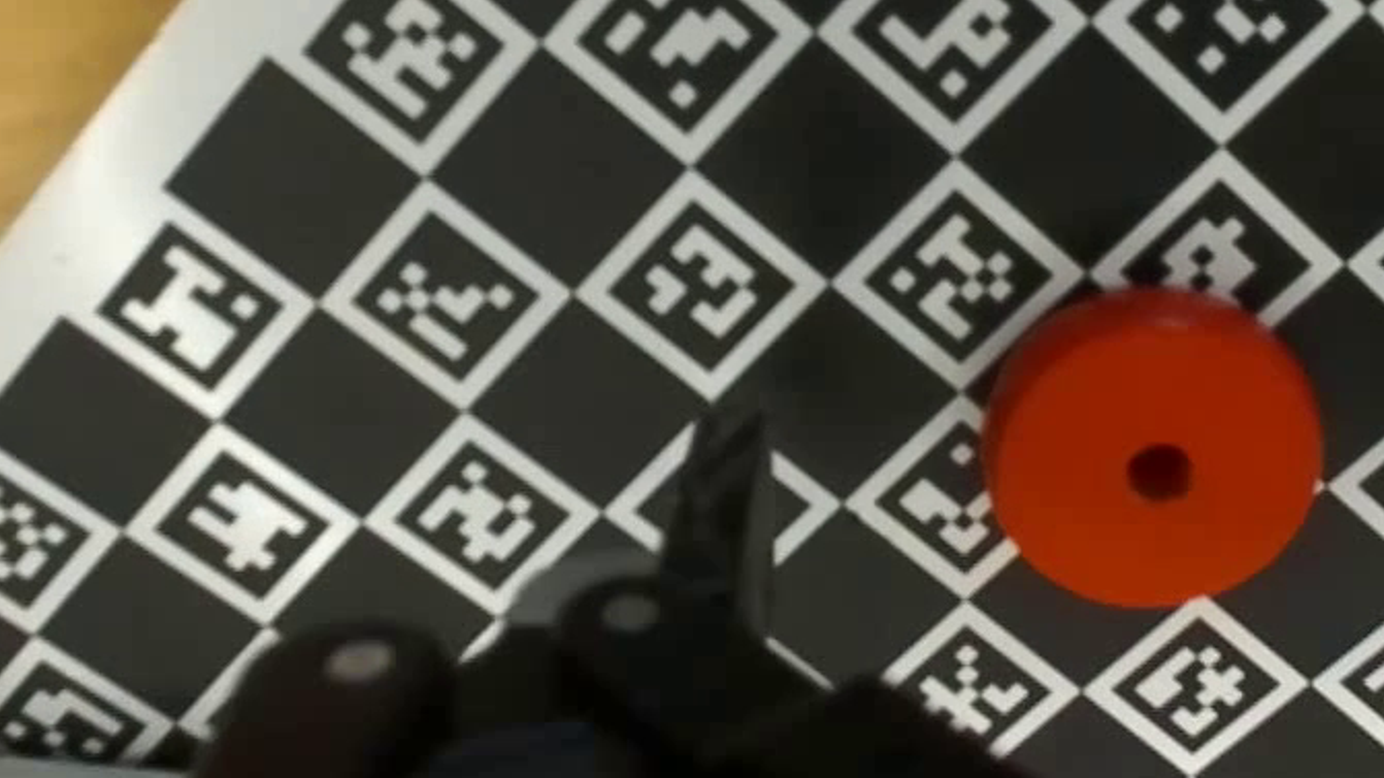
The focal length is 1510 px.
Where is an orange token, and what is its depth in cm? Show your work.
Location: (1151, 426)
Edges: (991, 487), (1315, 406)
Size in the image = sqrt((1315 - 991)**2 + (487 - 406)**2) = 334 px
Real size ~ 3.6 cm
Depth = focal length * real size / size in the image = 1510 * 3.6 / 334 = 16.3 cm
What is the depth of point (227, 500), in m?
0.175
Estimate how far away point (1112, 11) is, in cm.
15.4
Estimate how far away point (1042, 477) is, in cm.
16.4
